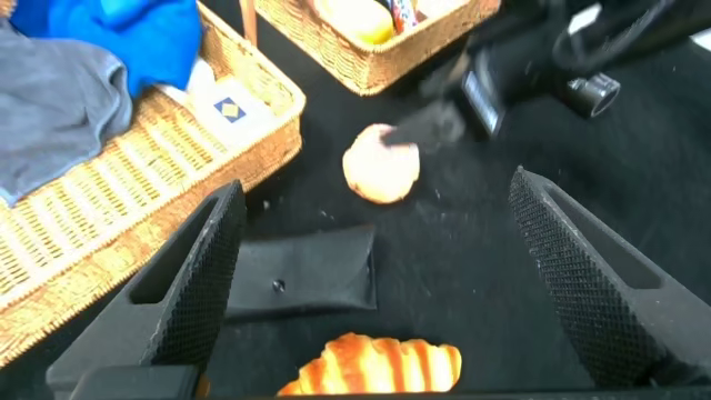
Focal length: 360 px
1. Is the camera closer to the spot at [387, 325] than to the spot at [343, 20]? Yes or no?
yes
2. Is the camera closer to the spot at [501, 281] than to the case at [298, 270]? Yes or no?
no
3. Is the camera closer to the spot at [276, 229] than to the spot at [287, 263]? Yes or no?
no
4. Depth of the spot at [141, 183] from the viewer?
The depth at the spot at [141, 183] is 33.5 centimeters.
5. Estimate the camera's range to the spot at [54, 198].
In camera coordinates, the spot at [54, 198] has a depth of 31.8 centimeters.
